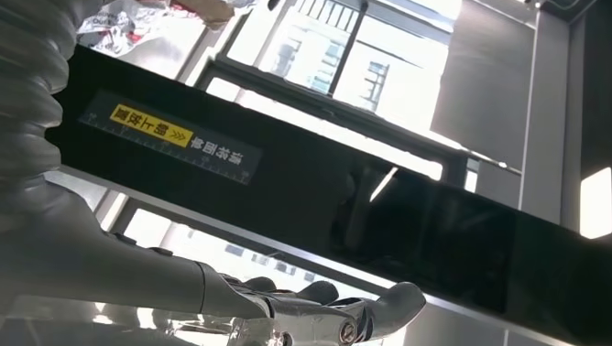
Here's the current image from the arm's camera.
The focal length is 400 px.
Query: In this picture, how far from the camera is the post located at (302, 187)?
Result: 17.6 inches from the camera.
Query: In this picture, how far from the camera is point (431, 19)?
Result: 141.6 inches from the camera.
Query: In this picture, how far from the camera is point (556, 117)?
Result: 135.3 inches from the camera.
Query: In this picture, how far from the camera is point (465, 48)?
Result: 139.7 inches from the camera.
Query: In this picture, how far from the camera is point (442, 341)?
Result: 103.3 inches from the camera.
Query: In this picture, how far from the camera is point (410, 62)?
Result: 134.7 inches from the camera.
